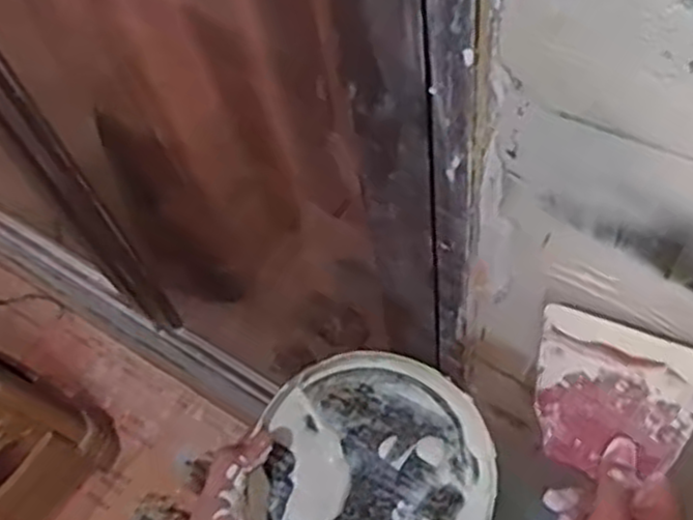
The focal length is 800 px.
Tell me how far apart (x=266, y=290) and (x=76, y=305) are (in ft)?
1.583

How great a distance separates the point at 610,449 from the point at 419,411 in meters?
0.134

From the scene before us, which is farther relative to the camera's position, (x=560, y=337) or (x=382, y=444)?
(x=560, y=337)

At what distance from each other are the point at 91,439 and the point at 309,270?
2.180ft

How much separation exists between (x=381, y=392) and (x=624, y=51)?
0.841 feet

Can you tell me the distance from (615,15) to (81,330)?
1956mm

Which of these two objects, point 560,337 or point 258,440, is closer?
point 258,440

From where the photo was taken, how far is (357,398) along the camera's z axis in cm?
51.2

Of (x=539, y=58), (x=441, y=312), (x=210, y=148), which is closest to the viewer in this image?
(x=539, y=58)

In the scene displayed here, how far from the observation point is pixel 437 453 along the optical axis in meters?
0.505

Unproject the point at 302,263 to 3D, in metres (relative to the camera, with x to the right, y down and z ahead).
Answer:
(-0.110, 0.010, 2.105)

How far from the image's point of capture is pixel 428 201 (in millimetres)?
623

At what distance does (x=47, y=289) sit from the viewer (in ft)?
6.869

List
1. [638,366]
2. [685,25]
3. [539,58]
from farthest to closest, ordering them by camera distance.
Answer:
1. [638,366]
2. [539,58]
3. [685,25]

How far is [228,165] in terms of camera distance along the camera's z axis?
6.074ft

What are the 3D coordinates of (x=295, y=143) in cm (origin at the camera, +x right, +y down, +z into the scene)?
(-11.3, -26.6, 186.2)

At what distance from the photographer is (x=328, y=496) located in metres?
0.487

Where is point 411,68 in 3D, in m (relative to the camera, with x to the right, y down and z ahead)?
(0.041, -0.119, 0.502)

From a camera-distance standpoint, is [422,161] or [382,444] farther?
[422,161]

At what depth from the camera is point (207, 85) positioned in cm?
173.8

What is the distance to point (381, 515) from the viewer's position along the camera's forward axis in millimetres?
487

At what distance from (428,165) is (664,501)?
0.278 meters

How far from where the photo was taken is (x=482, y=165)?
1.714 feet
